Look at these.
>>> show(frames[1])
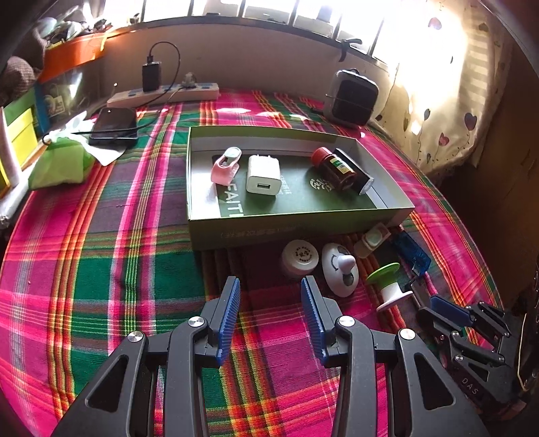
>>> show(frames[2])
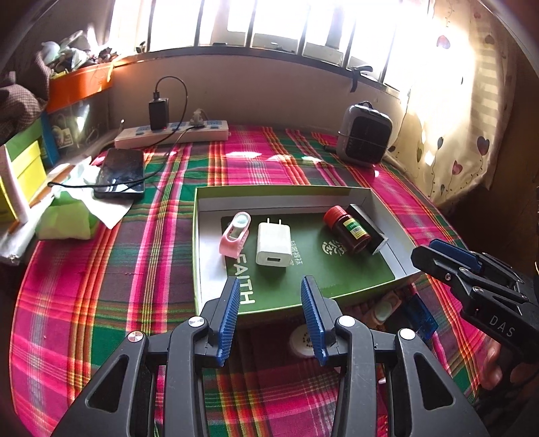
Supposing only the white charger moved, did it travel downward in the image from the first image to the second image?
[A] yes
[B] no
A
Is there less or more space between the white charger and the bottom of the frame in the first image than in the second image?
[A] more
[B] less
A
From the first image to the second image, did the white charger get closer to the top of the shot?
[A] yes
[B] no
B
